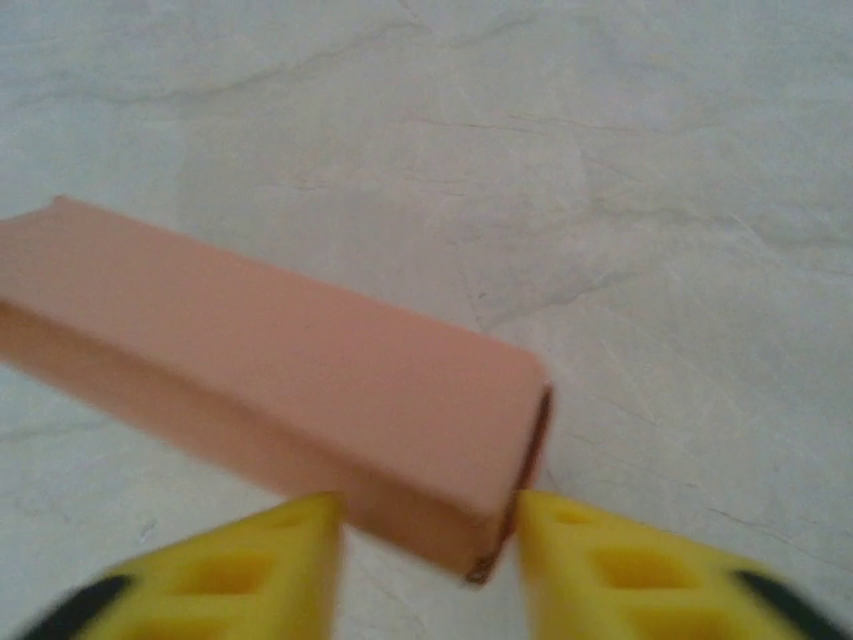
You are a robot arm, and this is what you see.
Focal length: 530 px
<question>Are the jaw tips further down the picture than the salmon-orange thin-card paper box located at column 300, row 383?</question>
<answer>yes</answer>
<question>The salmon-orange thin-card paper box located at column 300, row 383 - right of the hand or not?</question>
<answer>no</answer>
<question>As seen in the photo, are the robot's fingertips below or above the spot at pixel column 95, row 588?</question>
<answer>above</answer>
